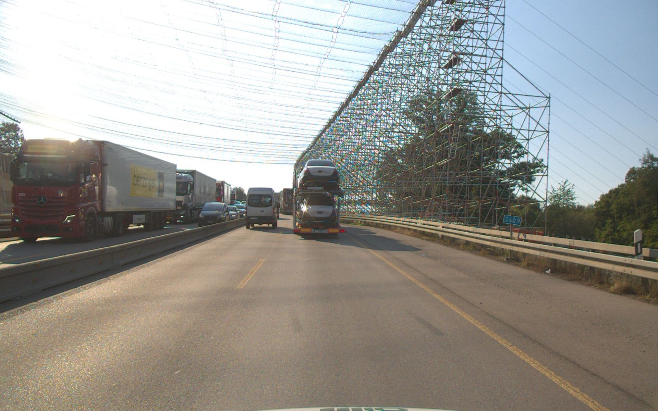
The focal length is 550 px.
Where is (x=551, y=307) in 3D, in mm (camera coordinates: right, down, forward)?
(3526, 1637, 8995)

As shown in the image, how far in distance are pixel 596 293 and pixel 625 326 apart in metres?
3.36

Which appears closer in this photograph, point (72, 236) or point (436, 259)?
point (436, 259)

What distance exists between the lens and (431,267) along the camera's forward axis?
1499 cm

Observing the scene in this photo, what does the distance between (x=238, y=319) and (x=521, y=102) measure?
106 feet

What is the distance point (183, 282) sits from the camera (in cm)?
1126

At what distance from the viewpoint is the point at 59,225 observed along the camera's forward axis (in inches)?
807

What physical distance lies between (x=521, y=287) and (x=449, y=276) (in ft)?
6.87

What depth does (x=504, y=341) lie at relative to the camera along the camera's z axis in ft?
21.8

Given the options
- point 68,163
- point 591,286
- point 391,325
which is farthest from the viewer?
point 68,163

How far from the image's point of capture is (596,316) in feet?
27.3

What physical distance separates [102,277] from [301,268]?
485 centimetres

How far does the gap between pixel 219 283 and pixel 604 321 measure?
7017 millimetres

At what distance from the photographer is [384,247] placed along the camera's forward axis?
22583 millimetres

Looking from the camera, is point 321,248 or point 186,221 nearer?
point 321,248

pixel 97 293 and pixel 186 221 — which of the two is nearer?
pixel 97 293

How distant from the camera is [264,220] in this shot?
3546 centimetres

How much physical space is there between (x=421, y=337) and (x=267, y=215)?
29.2 metres

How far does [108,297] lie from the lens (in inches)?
370

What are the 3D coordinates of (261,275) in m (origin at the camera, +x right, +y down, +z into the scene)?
(-1.66, 1.60, 12.60)

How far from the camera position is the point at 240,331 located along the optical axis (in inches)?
276

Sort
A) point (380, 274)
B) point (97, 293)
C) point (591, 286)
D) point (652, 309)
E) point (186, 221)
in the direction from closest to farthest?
point (652, 309) < point (97, 293) < point (591, 286) < point (380, 274) < point (186, 221)

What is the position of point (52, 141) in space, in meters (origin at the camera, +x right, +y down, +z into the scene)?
(-10.68, -2.18, 20.97)
